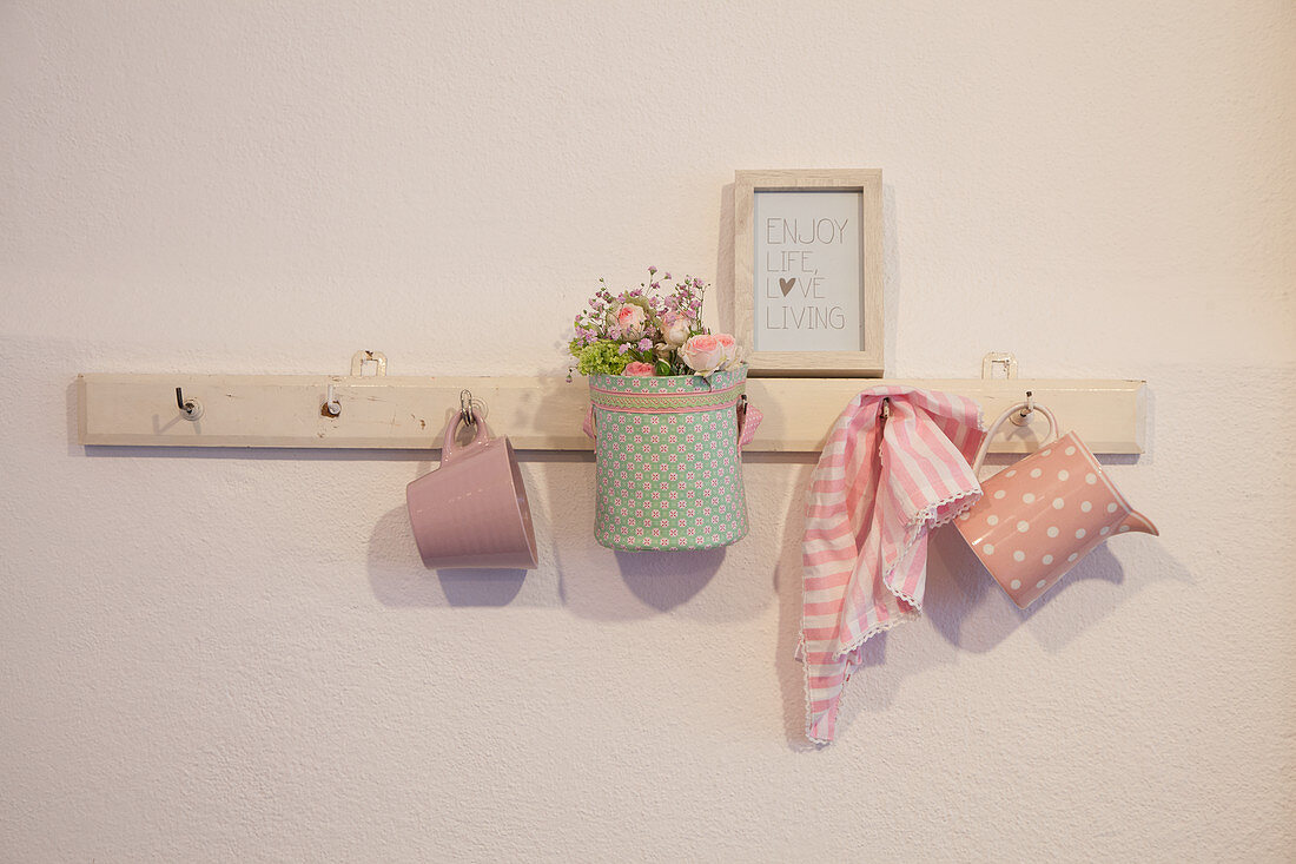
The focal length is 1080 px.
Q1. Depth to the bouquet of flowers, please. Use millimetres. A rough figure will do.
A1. 821 millimeters

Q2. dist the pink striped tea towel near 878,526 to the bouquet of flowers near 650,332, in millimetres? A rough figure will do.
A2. 239 millimeters

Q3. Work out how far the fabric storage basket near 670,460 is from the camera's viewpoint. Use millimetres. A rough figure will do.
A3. 808 millimeters

